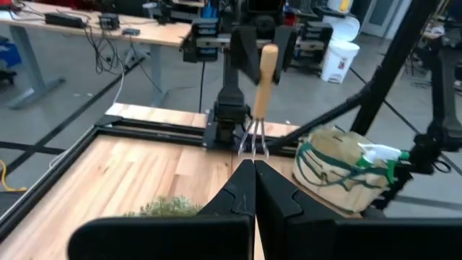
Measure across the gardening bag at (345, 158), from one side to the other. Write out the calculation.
Real size ≈ 17.7 cm
Edge pixels: (321, 197), (360, 136)
Size in the image = √((360 - 321)² + (197 - 136)²) = 72 px
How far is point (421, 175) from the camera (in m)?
2.092
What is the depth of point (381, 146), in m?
0.500
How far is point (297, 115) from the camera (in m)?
2.754
